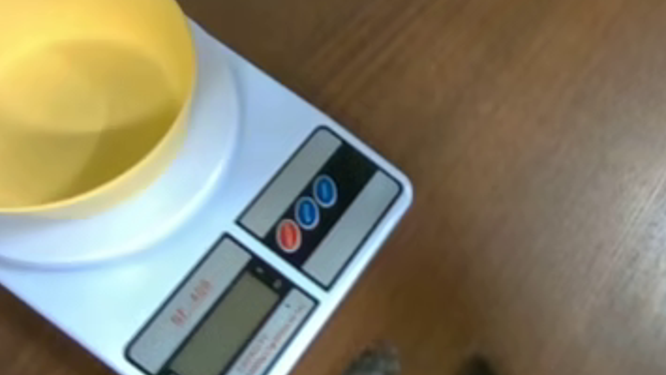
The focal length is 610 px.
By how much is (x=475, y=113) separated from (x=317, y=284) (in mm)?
139

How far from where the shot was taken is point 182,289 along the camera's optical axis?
28.9 cm

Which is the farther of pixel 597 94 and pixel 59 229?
pixel 597 94

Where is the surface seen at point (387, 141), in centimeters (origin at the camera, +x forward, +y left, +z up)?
(34.3, -3.1, 2.6)

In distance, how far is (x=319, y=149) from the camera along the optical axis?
0.32 meters

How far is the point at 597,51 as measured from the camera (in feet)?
1.22

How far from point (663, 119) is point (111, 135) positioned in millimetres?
311

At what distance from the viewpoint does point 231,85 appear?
0.31 m

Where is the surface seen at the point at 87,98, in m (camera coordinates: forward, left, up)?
(0.301, 0.112, 0.042)

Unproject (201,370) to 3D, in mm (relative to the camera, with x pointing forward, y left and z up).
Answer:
(279, 56, -79)

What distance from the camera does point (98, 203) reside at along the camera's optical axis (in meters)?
0.26

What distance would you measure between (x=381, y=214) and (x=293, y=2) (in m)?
0.15

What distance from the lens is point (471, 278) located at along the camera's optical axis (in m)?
0.32

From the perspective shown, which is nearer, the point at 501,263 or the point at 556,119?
the point at 501,263

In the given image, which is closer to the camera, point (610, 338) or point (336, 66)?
point (610, 338)

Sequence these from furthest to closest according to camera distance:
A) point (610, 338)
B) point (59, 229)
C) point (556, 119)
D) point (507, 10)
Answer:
point (507, 10)
point (556, 119)
point (610, 338)
point (59, 229)

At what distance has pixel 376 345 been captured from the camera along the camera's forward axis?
30.2 centimetres

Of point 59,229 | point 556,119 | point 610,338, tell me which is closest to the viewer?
point 59,229

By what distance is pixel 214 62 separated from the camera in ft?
1.03

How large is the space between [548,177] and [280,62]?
169 mm

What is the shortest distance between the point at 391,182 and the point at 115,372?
155 mm

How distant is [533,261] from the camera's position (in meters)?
0.32

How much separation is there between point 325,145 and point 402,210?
52 millimetres
